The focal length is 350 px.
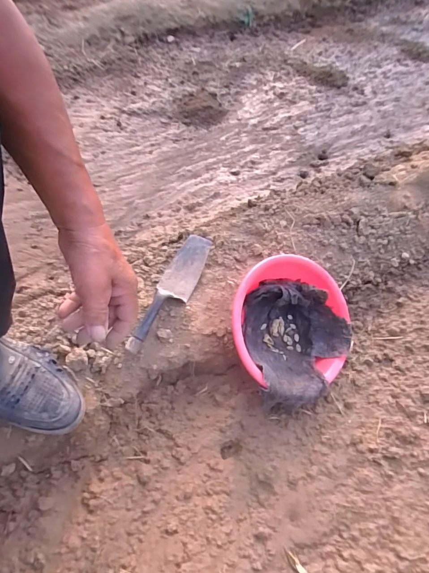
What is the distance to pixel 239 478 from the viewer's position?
23.48 inches

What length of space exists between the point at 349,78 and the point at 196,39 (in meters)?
0.604

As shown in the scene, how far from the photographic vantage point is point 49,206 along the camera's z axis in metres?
0.389

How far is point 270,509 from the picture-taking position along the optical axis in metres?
0.569

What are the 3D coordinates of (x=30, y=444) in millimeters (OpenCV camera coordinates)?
(-292, 251, 559)

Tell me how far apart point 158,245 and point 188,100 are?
2.009 ft

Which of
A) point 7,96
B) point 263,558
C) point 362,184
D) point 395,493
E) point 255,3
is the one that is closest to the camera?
point 7,96

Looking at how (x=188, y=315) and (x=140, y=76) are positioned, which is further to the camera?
(x=140, y=76)

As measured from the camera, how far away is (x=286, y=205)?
840 millimetres

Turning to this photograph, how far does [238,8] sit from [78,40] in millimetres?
680

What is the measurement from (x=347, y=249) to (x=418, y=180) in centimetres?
32.0

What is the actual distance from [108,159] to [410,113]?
1066 millimetres

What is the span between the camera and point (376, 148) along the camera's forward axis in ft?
3.643

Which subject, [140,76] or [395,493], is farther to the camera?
[140,76]

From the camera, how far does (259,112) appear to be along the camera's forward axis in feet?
3.770

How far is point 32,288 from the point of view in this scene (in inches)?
28.21

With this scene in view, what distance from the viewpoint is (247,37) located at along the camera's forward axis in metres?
1.451

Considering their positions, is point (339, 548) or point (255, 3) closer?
point (339, 548)

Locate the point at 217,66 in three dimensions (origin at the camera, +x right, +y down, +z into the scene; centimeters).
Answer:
(1.1, -80.3, 128.8)

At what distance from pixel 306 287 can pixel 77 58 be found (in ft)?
3.588

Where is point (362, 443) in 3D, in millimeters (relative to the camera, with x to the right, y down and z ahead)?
(259, 274, 619)

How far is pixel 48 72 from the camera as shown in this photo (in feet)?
1.097

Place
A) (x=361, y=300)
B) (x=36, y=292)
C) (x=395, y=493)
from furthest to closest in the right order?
(x=361, y=300), (x=36, y=292), (x=395, y=493)
